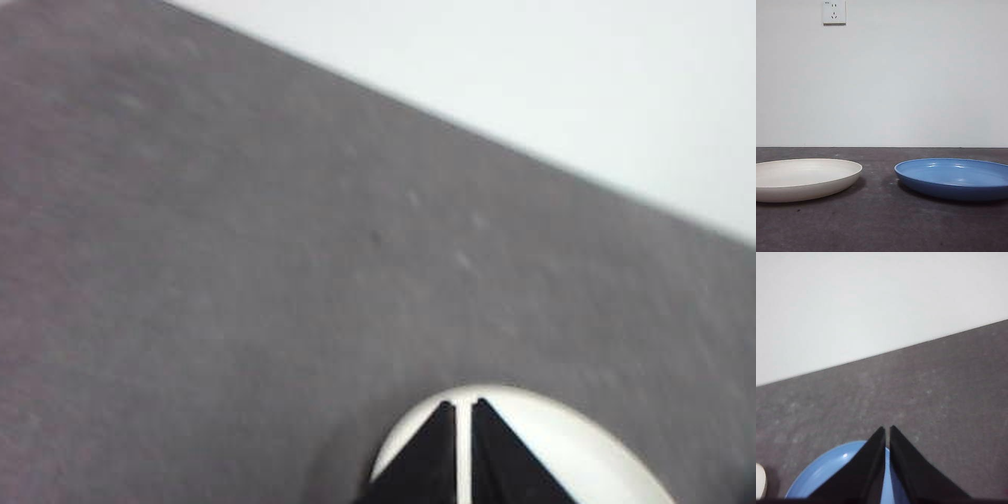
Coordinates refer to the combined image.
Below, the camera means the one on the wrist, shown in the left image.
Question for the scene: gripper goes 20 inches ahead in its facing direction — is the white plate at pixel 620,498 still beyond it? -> No
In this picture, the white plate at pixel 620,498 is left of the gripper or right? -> right
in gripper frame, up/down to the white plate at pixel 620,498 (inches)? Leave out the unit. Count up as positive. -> -8.5
